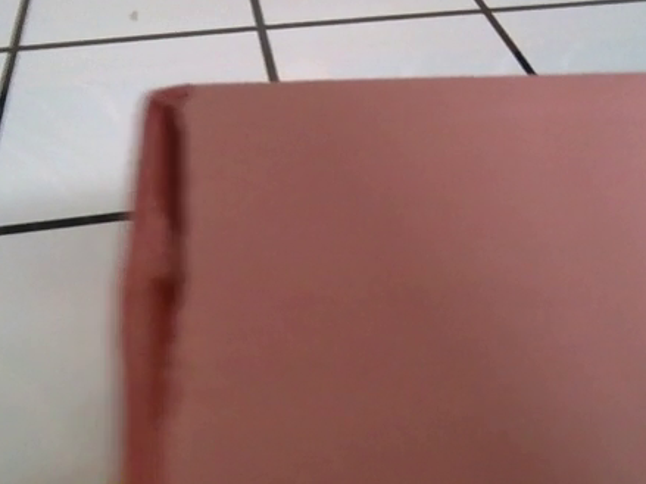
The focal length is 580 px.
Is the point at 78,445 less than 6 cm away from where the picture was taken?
nope
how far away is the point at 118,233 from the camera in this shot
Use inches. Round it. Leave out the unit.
7
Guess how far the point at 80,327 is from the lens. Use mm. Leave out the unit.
149
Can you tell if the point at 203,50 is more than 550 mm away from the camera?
nope
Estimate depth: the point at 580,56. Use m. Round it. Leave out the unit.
0.24
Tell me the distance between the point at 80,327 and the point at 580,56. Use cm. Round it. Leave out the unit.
21
